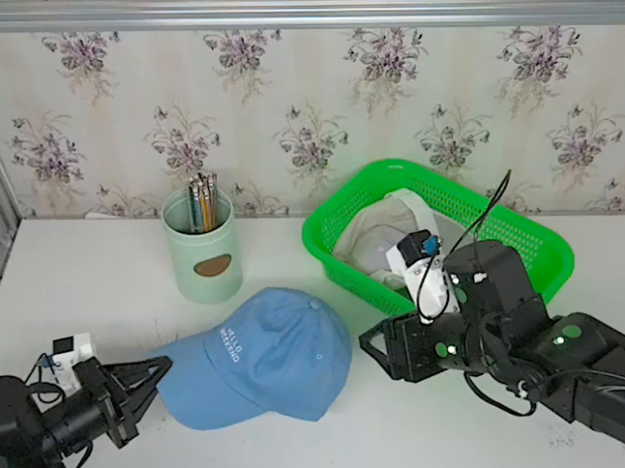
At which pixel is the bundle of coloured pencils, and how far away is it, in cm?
(202, 190), 102.5 cm
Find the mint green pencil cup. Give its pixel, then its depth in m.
(210, 266), 1.034 m
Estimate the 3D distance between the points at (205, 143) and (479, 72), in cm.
45.0
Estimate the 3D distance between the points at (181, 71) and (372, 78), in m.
0.29
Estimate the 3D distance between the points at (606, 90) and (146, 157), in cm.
74.2
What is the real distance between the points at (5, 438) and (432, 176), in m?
0.78
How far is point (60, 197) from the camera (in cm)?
123.5
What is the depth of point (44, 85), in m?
1.08
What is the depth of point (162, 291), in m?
1.11
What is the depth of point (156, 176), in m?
1.20
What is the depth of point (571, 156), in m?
1.20
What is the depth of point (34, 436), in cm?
72.3
